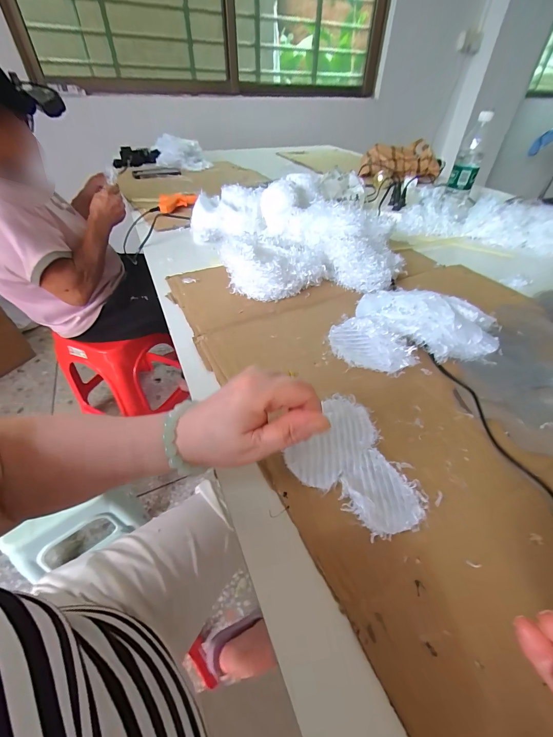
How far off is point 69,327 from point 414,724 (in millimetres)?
1032

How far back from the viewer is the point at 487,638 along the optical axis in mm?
198

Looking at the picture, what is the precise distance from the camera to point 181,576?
15.57 inches

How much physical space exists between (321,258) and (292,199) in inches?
8.57

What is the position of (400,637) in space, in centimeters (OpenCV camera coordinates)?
(8.1, 17.6, 19.8)

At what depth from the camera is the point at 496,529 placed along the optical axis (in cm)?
24.8

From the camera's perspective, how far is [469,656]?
0.191 m

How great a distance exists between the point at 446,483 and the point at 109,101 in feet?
7.529

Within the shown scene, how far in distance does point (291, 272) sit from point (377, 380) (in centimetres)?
23.7

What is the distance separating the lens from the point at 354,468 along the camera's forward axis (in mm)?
276

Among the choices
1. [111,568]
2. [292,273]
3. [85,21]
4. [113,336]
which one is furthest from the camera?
[85,21]

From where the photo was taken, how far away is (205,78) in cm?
207.5

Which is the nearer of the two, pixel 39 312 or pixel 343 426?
pixel 343 426

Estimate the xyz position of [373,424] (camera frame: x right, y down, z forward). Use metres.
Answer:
(0.096, 0.055, 0.300)

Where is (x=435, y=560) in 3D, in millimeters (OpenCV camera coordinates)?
(122, 147, 231)

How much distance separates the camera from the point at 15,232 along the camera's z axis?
66.7 cm

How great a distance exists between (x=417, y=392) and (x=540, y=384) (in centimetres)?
15.2

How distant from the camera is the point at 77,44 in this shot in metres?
1.718

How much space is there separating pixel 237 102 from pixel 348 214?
2201 millimetres

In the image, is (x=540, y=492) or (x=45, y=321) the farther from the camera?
(x=45, y=321)

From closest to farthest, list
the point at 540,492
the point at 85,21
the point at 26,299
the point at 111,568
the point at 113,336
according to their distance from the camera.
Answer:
1. the point at 540,492
2. the point at 111,568
3. the point at 26,299
4. the point at 113,336
5. the point at 85,21

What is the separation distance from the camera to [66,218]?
827mm

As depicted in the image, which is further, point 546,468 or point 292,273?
point 292,273
